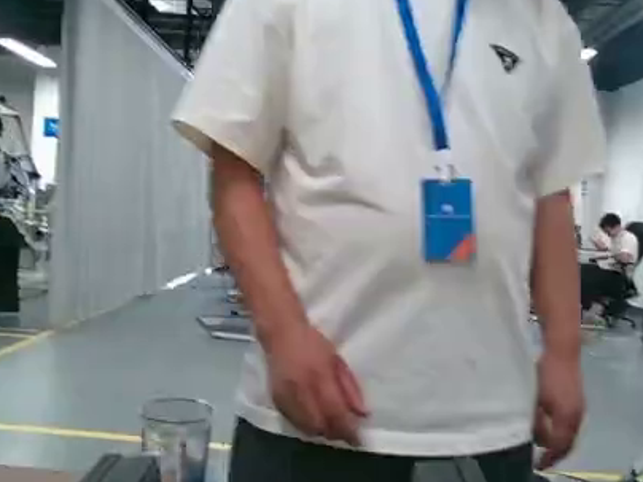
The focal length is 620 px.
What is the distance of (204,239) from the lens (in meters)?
8.321

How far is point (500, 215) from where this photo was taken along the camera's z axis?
25.70 inches

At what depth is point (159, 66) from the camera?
20.617 feet

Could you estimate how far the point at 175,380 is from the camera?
3.369 metres

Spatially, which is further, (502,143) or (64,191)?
(64,191)

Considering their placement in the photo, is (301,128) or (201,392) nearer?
(301,128)

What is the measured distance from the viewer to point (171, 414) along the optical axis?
6.898ft

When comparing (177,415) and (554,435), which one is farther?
(177,415)

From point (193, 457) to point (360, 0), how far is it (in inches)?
70.12

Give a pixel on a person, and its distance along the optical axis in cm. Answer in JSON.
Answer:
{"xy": [406, 206], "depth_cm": 62.5}

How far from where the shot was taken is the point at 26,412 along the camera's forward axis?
8.909 ft

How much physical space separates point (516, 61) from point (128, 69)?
531.7 cm

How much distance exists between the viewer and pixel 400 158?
0.629 m

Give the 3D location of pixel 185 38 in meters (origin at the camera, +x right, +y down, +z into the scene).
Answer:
(-1.599, -2.371, 7.386)

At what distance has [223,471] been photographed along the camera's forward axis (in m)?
2.257

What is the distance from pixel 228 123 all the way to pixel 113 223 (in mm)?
5016

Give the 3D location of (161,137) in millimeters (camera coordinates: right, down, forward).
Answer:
(-1651, -1063, 6449)

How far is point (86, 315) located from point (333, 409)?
475.6cm
